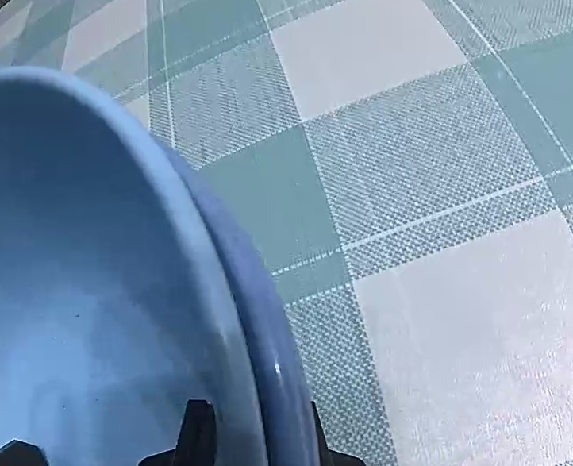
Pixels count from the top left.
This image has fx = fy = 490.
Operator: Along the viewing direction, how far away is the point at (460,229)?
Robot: approx. 0.157m
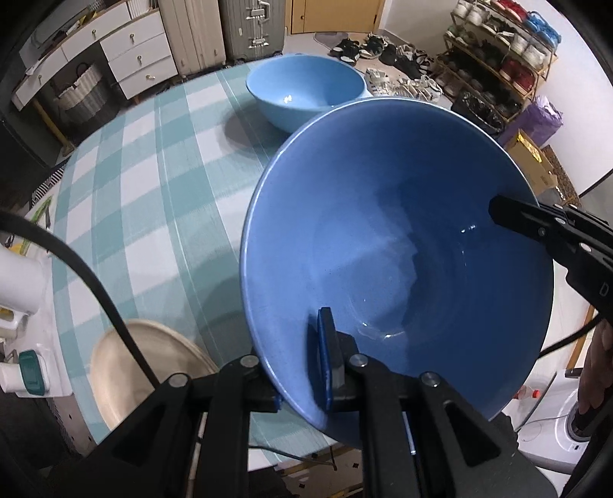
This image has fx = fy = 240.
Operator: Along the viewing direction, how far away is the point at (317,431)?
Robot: approx. 0.213m
